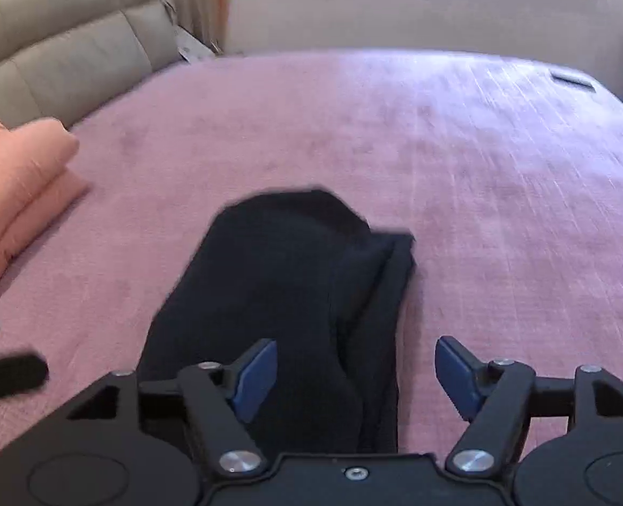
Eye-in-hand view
### Work out how far the surface at (210, 19) is from the camera's viewpoint. Roughly is fine.
195 cm

### how far behind the surface at (246, 473), depth-wise, is the surface at (467, 62)? Roughly is fine.
129 cm

### Tell me if the surface at (567, 104) is farther away than the surface at (122, 278).
yes

### Is the surface at (572, 292) in excess of 30 cm from the lens?
yes

### Tell me the distance from the viewpoint to the surface at (472, 322). Roughly is fine.
43 cm

### So how far is the surface at (467, 62) from the surface at (122, 278)? Roughly is fine.
143 cm

